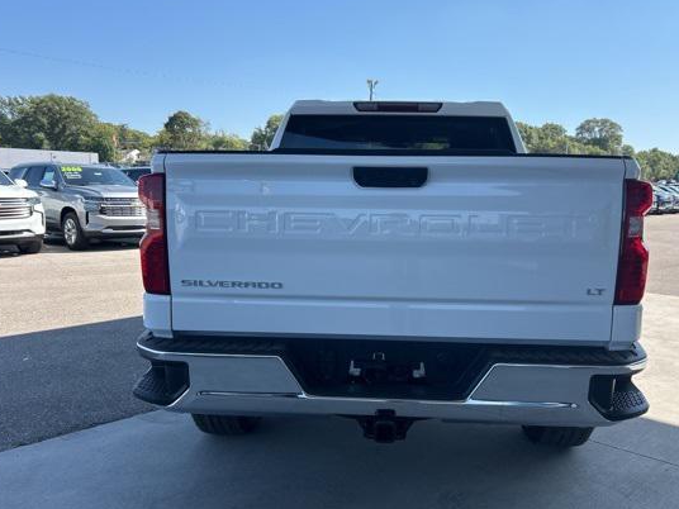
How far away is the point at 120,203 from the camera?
1345cm

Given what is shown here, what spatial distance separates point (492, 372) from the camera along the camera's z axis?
97.4 inches

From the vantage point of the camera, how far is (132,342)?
595cm

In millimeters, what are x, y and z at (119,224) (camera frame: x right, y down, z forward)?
(-4925, -664, 13410)

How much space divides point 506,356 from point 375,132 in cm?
261

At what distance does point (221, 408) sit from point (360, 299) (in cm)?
82

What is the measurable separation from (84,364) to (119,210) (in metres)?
8.84

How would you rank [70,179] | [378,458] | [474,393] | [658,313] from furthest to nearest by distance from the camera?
[70,179], [658,313], [378,458], [474,393]

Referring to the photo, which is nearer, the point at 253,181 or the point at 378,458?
the point at 253,181

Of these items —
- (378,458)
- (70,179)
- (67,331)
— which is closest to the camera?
(378,458)

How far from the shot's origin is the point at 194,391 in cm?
265

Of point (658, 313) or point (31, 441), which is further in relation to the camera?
point (658, 313)

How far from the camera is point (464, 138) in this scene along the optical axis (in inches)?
186

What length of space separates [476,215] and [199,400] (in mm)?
1485

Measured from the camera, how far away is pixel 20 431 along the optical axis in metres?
3.95

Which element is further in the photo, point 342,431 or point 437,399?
point 342,431

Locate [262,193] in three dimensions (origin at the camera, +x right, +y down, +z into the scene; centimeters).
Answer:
(-33, -27, 258)

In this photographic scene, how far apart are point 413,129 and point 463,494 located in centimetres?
277

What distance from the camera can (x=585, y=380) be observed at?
244cm

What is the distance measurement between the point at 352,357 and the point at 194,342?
73cm

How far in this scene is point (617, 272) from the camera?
246 centimetres

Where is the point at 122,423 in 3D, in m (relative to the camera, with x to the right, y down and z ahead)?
(-1.51, 1.18, 4.12)

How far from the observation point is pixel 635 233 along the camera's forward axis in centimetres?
247
